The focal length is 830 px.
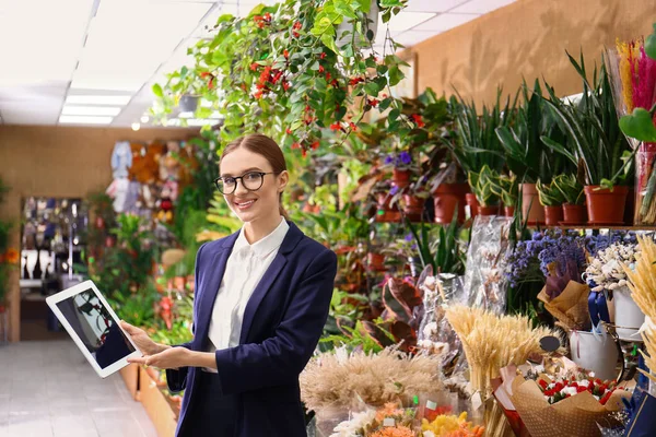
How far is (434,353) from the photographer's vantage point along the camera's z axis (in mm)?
3285

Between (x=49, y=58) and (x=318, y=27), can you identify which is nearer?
(x=318, y=27)

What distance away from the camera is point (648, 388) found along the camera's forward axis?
1971mm

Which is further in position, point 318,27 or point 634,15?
point 634,15

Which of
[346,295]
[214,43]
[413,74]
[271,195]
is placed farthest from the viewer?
[413,74]

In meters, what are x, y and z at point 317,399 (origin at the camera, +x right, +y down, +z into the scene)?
(-0.04, 0.62, 2.84)

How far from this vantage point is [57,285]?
1280 centimetres

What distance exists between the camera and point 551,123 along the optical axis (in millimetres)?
3564

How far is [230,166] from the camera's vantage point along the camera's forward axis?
2.18m

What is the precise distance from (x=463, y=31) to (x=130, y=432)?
3.93 m

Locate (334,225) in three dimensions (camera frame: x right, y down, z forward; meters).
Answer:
(0.04, 0.05, 5.85)

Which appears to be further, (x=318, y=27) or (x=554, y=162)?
(x=554, y=162)

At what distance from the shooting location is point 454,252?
4.07 meters

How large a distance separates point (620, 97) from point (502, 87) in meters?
1.92

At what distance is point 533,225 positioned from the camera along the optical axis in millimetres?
3664

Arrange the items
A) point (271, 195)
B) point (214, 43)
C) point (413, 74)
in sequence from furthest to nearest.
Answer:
point (413, 74)
point (214, 43)
point (271, 195)

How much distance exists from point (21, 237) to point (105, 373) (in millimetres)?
10426

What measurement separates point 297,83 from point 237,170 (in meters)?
1.22

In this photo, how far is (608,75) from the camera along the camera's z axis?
355 cm

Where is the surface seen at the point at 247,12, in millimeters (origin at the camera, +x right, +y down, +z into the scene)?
(-474, -1217, 4883)

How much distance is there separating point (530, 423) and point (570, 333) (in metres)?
0.75

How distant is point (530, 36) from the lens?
4.57 metres

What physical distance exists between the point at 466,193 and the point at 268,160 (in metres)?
2.31
